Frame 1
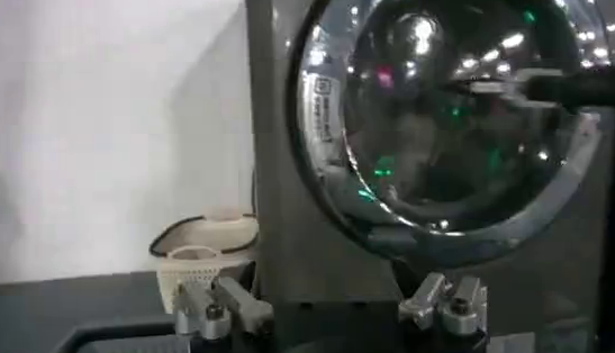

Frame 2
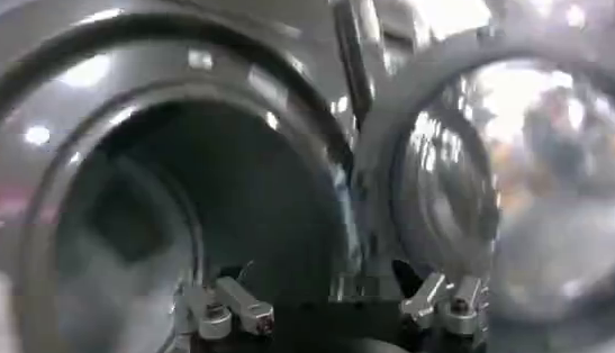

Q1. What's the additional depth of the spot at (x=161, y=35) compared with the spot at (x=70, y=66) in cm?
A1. 6.8 cm

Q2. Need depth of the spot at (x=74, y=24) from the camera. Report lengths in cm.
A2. 35.8 cm

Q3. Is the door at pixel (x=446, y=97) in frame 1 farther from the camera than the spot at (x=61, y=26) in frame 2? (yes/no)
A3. Yes

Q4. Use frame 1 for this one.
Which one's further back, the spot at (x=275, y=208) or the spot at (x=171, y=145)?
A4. The spot at (x=171, y=145)

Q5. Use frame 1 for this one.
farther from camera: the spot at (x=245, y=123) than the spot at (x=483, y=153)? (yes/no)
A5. Yes

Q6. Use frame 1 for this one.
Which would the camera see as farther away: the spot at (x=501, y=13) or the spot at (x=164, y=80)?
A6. The spot at (x=164, y=80)

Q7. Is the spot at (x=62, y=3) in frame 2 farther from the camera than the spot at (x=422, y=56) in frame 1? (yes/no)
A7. No

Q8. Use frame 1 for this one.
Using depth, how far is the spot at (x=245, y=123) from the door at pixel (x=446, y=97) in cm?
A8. 97.8 cm

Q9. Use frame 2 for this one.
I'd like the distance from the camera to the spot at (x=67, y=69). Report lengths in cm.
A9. 35.9 cm

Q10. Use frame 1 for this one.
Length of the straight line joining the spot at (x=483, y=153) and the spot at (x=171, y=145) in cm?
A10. 116.9 cm

